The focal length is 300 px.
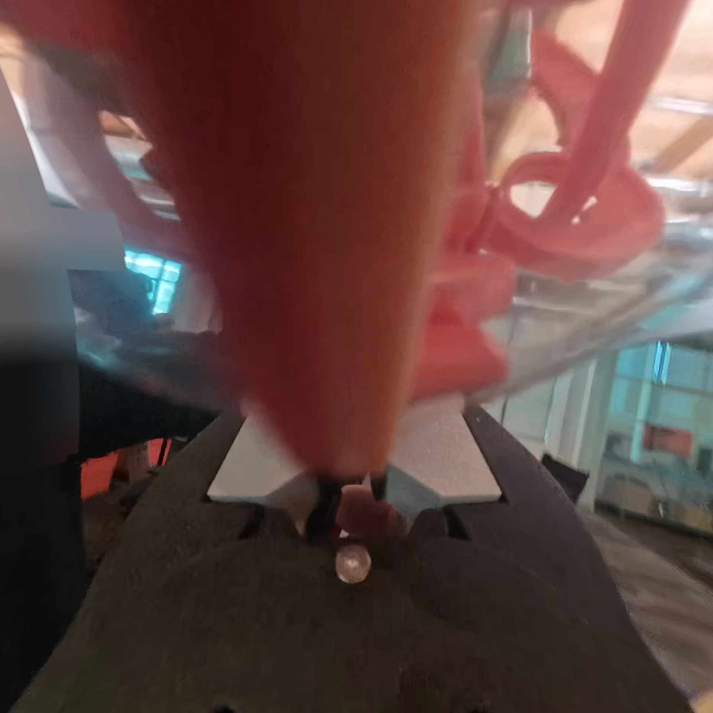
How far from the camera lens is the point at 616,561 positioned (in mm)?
2796

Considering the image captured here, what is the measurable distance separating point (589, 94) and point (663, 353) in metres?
6.438

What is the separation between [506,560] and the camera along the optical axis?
50 mm

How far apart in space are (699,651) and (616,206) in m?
3.217

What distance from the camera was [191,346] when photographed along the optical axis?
78 mm

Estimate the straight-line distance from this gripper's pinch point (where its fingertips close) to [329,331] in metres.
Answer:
0.102

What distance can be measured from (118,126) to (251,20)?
0.052m

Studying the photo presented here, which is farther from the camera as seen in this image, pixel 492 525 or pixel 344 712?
pixel 492 525

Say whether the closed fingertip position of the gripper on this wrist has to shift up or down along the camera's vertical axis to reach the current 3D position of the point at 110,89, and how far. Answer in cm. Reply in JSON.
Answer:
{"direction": "up", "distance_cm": 2.5}

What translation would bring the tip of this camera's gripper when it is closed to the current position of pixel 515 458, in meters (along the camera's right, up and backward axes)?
(0.038, -0.039, 0.081)

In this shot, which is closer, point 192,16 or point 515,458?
point 192,16

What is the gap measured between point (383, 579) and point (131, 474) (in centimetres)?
304.8

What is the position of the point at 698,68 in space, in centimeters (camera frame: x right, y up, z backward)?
(19.7, 16.6, -17.3)

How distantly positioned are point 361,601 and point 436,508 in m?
0.024

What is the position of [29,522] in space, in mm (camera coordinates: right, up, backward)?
(-267, -135, -244)

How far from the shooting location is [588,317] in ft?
0.610

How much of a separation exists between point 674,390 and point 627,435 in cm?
95.7

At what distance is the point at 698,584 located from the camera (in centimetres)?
268.0

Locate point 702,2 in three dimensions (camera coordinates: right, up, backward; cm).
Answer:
(19.3, 19.7, -16.7)

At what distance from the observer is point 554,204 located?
0.075 m

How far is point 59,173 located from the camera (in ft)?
0.277

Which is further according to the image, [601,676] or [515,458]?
[515,458]

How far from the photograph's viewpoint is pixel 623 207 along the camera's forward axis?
0.259ft

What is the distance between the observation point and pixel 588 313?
0.182 meters

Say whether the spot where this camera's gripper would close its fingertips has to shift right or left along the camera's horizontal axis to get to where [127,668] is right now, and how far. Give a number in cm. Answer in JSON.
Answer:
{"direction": "left", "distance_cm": 3.0}
